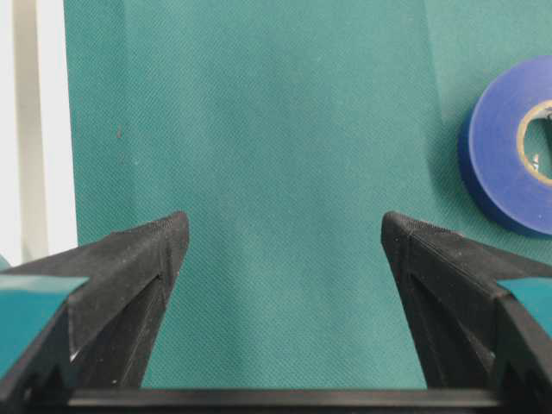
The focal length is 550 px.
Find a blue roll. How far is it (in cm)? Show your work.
Pixel: (509, 189)
Edge pixels: (504, 72), (504, 226)
Size in the image = 226 - 72 = 154 px
Actual size ≈ 6.3 cm
Depth = focal length * actual size / size in the image = 550 * 6.3 / 154 = 22.5 cm
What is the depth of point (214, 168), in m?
0.245
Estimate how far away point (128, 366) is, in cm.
12.7
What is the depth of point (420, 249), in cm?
12.9
